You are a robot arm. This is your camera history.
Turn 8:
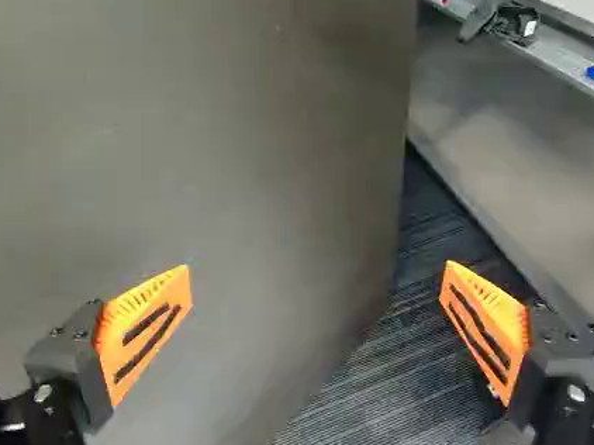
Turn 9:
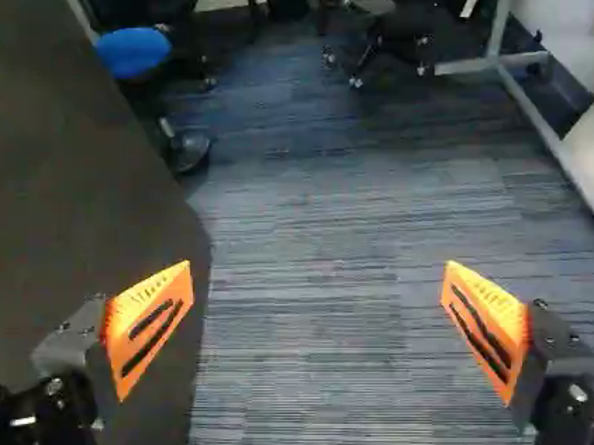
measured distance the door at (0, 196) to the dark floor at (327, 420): 32.9 inches
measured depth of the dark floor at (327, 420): 35.2 inches
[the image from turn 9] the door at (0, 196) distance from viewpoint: 18.3 inches
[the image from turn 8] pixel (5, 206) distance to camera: 8.4 inches
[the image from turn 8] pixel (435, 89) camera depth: 48.0 inches
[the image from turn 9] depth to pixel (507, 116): 57.0 inches
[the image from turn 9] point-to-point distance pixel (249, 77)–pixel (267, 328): 63.7 inches
